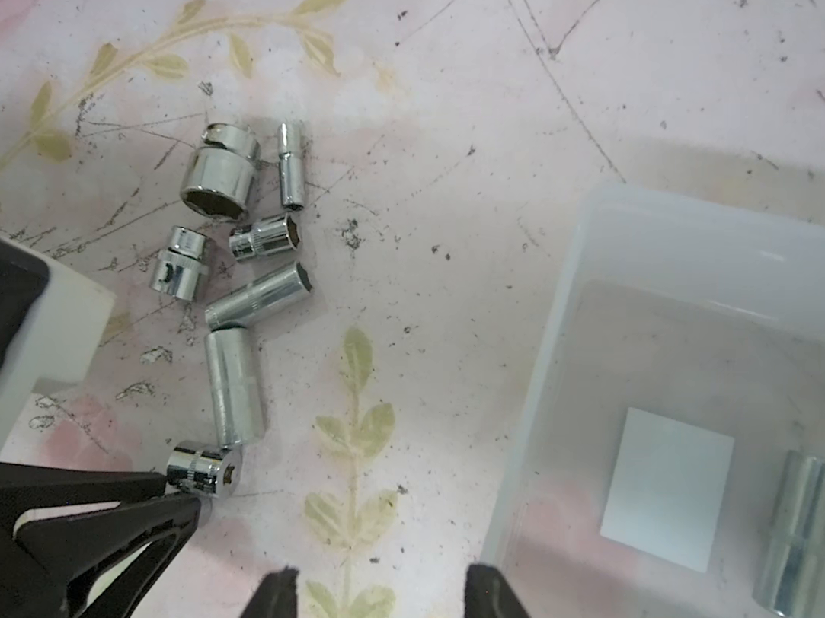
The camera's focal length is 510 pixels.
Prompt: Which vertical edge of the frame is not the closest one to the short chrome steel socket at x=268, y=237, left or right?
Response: right

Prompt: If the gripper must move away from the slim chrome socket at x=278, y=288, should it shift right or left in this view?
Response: right

